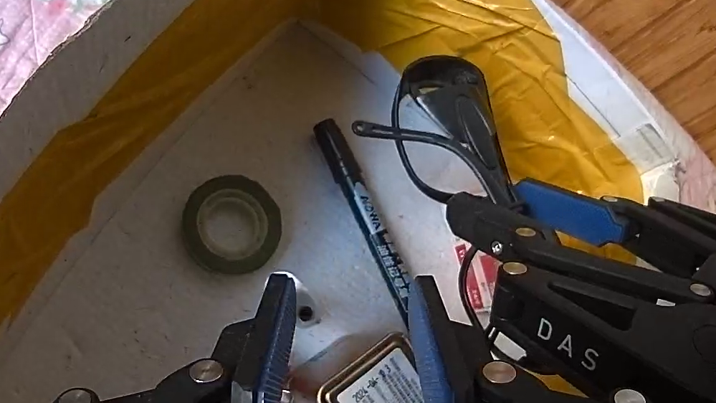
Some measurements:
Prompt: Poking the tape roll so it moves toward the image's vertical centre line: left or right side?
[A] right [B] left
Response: B

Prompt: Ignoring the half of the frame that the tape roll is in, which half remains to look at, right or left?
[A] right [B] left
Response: A

